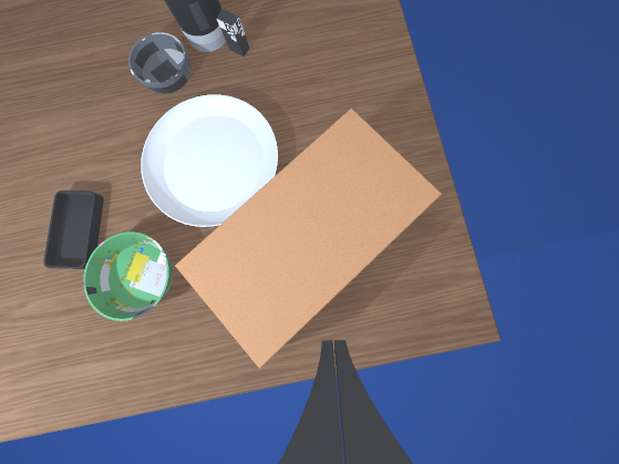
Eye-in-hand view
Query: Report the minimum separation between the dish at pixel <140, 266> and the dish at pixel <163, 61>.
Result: Around 19 cm.
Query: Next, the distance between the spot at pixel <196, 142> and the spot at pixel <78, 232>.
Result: Around 18 cm.
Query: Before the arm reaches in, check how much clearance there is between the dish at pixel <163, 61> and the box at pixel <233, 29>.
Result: Around 5 cm.
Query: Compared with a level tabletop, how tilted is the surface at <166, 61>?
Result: Around 0 degrees.
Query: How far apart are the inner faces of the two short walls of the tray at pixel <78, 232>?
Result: Around 9 cm.
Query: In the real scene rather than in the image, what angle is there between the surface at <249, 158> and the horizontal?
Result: Around 0 degrees.
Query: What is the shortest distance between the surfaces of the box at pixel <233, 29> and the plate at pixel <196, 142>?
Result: Around 7 cm.
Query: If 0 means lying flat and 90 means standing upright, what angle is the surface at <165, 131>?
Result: Around 34 degrees.
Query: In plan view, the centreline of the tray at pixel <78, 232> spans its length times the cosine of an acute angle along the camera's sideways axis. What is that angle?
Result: Around 89 degrees.
